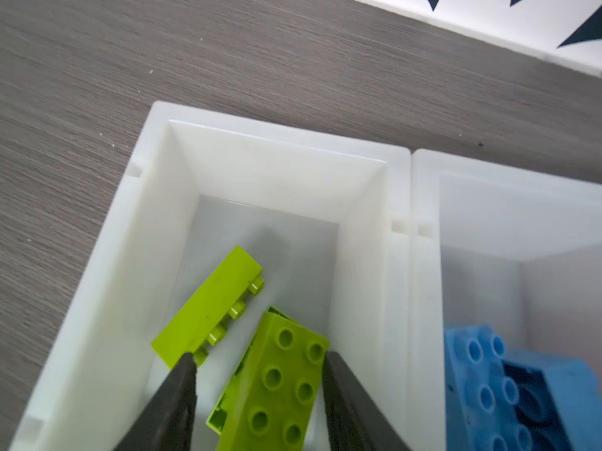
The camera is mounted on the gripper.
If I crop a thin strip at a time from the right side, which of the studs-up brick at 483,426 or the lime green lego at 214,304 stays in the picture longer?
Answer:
The lime green lego.
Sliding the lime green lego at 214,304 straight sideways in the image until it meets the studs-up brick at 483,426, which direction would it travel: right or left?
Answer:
Right.
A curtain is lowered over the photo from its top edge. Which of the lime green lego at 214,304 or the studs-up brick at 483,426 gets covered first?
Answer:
The lime green lego.
